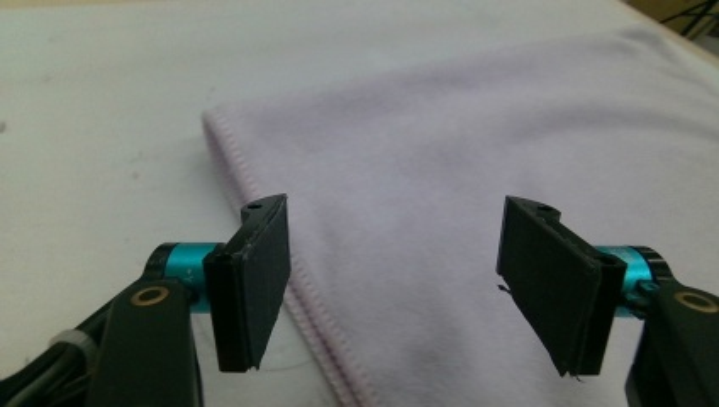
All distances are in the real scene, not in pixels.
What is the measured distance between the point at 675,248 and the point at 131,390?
0.228 meters

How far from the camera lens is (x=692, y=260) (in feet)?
0.583

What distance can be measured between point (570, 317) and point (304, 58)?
19.5 centimetres

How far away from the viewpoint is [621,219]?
0.185 meters

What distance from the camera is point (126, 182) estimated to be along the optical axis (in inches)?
5.61

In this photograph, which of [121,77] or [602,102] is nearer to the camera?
[121,77]

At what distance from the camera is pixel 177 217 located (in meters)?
0.138

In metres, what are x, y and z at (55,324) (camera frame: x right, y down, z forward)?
(-0.091, 0.036, 0.109)

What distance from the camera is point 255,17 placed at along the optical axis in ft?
0.766

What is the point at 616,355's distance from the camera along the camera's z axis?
126 millimetres

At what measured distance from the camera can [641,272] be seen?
0.073 meters

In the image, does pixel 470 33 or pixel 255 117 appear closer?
pixel 255 117

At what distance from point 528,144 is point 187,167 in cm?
17.2

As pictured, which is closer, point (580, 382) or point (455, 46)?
point (580, 382)

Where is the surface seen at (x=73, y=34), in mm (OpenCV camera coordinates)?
(-148, -88, 189)

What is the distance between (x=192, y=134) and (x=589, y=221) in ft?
0.630

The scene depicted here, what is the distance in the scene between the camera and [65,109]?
15.9 cm
